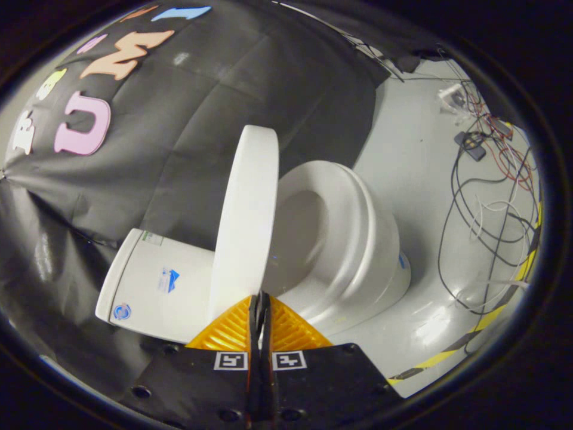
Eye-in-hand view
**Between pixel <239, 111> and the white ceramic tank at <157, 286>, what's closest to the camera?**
the white ceramic tank at <157, 286>

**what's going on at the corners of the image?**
dark fisheye vignetting

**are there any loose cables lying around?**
yes, there are

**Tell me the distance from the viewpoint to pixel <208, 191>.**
25.4 inches

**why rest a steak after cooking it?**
so it keeps its juices when cut

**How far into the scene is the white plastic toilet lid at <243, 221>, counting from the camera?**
5.4 inches

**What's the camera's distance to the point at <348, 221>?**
8.6 inches

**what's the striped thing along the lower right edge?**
It's a strip of yellow and black hazard tape on the floor.

